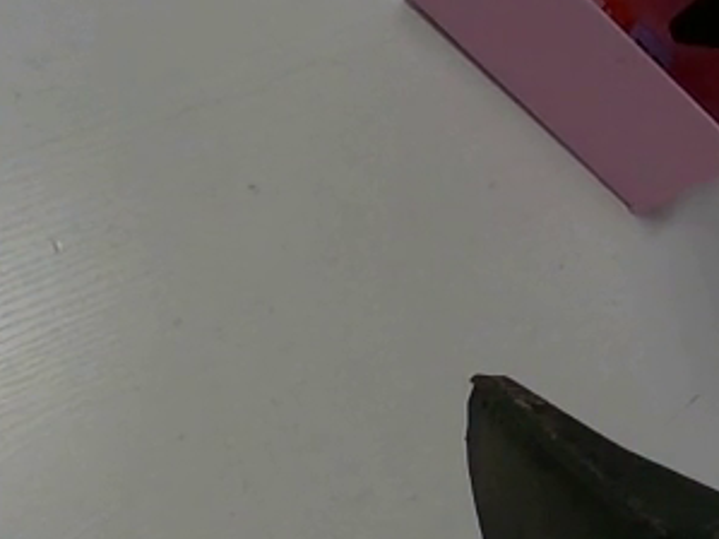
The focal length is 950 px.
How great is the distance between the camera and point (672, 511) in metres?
0.093

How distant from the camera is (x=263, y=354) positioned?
376 millimetres

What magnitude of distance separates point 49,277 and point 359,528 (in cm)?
15.6

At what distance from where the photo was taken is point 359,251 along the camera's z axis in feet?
1.363

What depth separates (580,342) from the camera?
1.532 ft

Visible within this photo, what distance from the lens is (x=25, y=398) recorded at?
32.2 cm

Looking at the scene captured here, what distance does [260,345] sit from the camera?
0.377m

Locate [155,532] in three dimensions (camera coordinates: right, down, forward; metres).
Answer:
(-0.073, 0.095, 0.332)

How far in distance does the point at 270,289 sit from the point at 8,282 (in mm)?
107

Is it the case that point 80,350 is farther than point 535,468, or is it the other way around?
point 80,350

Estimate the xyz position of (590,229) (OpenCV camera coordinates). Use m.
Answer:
(0.114, -0.020, 0.494)

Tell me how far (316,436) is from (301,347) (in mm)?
37

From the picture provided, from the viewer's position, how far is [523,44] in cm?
46.4

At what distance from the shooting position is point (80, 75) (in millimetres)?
371

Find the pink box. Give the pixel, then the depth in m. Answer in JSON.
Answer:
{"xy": [566, 63], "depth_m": 0.460}

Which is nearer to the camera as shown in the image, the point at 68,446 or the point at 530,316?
the point at 68,446

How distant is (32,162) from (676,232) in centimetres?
34.2

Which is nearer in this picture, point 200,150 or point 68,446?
point 68,446
